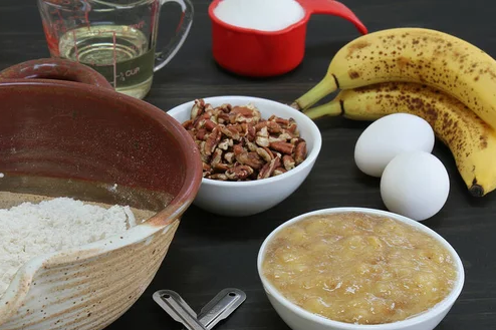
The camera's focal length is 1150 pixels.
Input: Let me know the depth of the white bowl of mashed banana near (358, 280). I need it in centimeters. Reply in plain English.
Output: Around 65.5 cm.
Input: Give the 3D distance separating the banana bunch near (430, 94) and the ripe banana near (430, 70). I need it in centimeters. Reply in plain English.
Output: roughly 2.3 cm
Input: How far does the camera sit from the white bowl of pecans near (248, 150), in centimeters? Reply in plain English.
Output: It's 78.8 cm away.
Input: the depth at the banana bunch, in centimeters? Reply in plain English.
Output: Roughly 88.7 cm.
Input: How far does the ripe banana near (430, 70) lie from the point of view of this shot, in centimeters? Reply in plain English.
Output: Somewhere near 87.0 cm.
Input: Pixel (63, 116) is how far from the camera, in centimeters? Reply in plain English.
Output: Pixel (63, 116) sits about 74.4 cm away.
